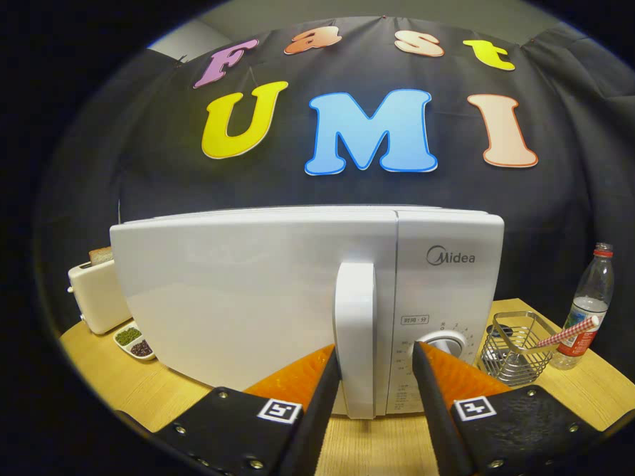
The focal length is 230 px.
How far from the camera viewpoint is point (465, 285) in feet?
0.369

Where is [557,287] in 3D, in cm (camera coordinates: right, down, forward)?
(62.9, 14.4, 36.2)

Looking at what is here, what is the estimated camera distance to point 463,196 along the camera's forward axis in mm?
480

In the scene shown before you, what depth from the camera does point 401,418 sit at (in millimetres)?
166

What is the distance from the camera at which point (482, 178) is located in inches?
17.96

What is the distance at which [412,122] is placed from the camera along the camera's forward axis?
0.514m

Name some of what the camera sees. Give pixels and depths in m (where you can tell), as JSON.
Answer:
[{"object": "control panel", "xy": [446, 301], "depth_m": 0.117}, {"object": "bottle", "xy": [586, 309]}, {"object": "small two-part dish", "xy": [133, 341]}, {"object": "dial", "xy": [444, 342], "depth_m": 0.118}, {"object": "microwave", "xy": [257, 295], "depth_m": 0.146}, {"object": "wire basket", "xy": [514, 348]}]

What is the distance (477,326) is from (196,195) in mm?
790

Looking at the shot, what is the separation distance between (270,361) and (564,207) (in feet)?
2.394

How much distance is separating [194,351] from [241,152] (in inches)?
24.64

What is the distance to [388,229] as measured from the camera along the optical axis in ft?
0.387

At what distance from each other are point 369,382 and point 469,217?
12.9 cm

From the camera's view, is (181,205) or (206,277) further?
(181,205)

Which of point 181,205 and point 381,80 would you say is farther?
point 181,205

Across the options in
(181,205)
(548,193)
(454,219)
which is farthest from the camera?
(181,205)

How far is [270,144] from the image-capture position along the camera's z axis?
24.37 inches

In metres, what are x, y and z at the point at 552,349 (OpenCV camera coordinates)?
(0.234, 0.134, 0.118)

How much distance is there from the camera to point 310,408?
7.1 centimetres
